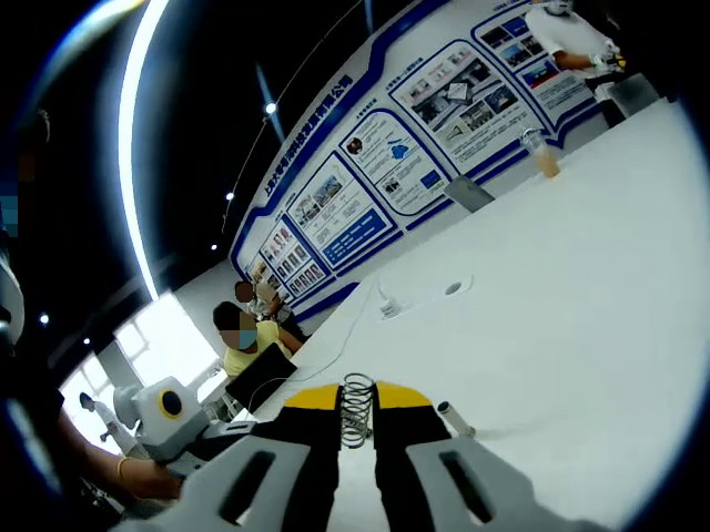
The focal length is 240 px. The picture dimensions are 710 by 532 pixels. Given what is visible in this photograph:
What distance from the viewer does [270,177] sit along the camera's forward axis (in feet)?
9.449

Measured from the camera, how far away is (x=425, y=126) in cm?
170.7

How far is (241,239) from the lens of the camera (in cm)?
400.2

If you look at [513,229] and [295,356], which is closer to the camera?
[513,229]

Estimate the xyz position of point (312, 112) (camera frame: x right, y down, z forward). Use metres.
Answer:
(-0.514, -1.792, 2.098)

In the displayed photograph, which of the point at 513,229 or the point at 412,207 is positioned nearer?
the point at 513,229

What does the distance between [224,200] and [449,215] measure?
346.9 cm

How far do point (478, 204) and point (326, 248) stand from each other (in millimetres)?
2278

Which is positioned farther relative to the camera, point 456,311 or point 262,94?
point 262,94

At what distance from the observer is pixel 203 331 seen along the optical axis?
151.93 inches

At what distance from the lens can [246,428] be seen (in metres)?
0.159

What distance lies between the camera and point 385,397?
0.087m

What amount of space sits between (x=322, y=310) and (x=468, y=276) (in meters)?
3.562

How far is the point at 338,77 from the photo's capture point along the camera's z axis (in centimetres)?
174.1

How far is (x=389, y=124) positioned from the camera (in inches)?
72.54

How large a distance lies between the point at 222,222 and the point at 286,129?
7.918 ft

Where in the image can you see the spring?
[355, 411]

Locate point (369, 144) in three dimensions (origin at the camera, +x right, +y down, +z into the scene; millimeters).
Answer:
(110, -1277, 2047)
